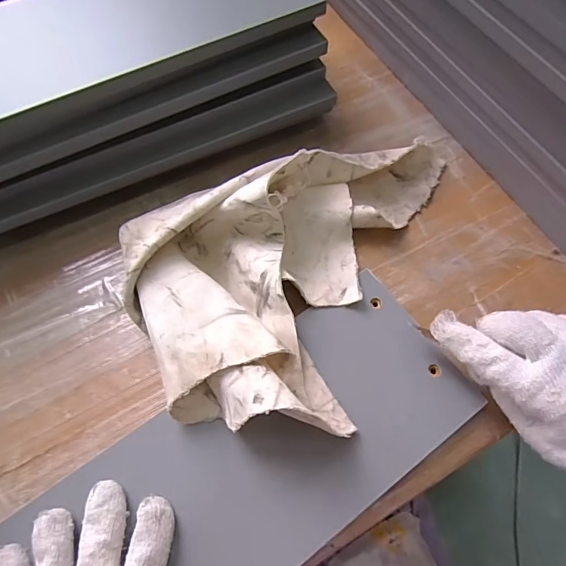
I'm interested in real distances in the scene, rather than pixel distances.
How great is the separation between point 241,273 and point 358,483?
167mm

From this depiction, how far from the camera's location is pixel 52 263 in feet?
1.12

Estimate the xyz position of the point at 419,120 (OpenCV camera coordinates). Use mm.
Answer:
(136, -161, 404)

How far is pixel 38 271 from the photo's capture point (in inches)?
13.34

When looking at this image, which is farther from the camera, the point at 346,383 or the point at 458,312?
the point at 458,312

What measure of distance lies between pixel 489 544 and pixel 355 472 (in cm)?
91.3

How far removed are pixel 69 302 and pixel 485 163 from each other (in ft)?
1.27

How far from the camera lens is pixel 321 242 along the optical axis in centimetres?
34.3

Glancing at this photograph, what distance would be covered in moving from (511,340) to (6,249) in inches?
15.47

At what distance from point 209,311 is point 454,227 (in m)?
0.23

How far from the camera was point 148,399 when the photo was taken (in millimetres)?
299

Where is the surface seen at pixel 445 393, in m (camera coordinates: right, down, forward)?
(0.114, 0.077, 0.285)

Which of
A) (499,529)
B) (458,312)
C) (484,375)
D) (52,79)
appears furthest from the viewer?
(499,529)

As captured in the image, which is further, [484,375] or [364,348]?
[364,348]

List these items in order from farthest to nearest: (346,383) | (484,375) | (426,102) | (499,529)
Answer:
1. (499,529)
2. (426,102)
3. (346,383)
4. (484,375)

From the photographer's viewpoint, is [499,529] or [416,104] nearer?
[416,104]

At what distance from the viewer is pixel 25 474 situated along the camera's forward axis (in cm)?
27.7

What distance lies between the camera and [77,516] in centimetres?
24.8

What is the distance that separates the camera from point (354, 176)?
0.35 m

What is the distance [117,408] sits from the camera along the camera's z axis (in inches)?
11.62

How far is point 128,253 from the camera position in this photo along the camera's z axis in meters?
0.30

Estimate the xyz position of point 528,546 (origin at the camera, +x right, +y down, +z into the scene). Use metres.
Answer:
(0.616, 0.661, 1.016)

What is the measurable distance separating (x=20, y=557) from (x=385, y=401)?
24.5 cm
